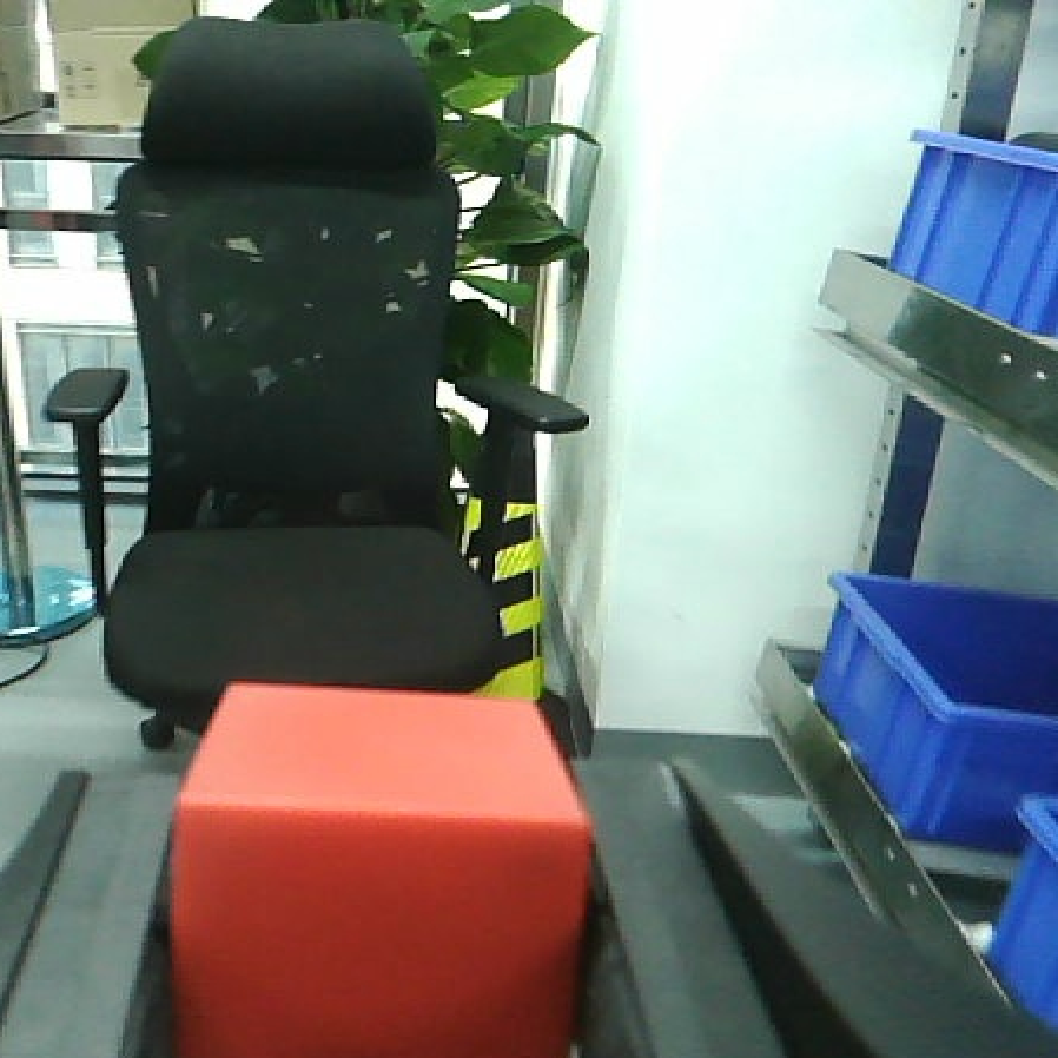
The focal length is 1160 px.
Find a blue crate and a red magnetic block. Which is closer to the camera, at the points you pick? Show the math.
Blue crate: pixel (1007, 229), depth ~ 110.1 cm
Red magnetic block: pixel (385, 847), depth ~ 8.6 cm
Comparison: 8.6 < 110.1
Answer: red magnetic block
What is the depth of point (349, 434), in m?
1.785
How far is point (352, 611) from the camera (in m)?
1.475
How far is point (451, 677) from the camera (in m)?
1.391
